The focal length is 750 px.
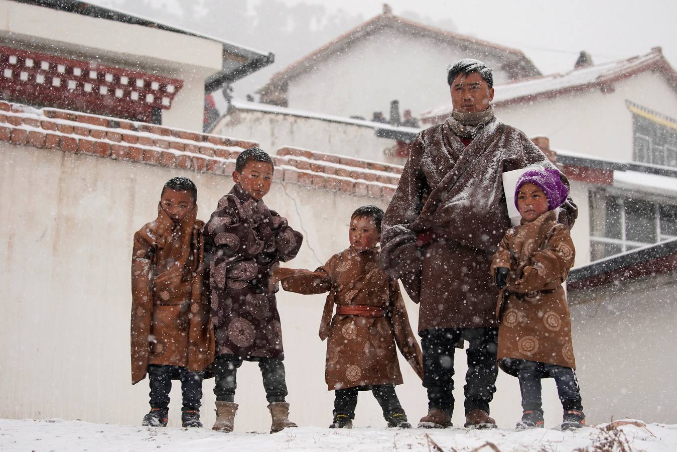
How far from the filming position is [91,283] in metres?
6.57

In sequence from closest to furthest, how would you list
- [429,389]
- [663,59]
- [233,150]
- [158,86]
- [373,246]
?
[429,389] → [373,246] → [233,150] → [158,86] → [663,59]

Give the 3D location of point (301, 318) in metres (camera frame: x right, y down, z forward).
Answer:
(-0.35, 0.88, 7.15)

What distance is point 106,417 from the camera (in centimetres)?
633

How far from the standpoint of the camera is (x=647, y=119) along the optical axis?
59.8 ft

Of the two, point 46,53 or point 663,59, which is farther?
point 663,59

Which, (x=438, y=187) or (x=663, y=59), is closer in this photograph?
(x=438, y=187)

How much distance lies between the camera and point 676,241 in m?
7.33

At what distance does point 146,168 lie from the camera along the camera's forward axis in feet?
22.9

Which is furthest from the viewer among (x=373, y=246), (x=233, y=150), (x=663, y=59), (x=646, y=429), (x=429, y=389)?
(x=663, y=59)

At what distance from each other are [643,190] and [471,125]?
7141 mm

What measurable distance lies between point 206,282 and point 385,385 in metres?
1.35

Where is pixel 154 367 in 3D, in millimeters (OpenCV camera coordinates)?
(-1166, 900, 4750)

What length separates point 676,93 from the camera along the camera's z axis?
19453 mm

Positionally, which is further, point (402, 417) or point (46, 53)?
point (46, 53)

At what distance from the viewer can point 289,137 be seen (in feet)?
38.9

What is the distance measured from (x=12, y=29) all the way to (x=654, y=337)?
8004 millimetres

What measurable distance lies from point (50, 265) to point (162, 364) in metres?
2.31

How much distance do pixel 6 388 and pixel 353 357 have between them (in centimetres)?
317

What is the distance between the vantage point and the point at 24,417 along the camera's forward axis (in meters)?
6.10

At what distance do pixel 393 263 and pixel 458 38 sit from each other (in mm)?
17076

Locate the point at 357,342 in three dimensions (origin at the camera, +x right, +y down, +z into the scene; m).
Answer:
(0.12, 0.74, 4.77)

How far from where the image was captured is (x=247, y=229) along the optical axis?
4.83 m
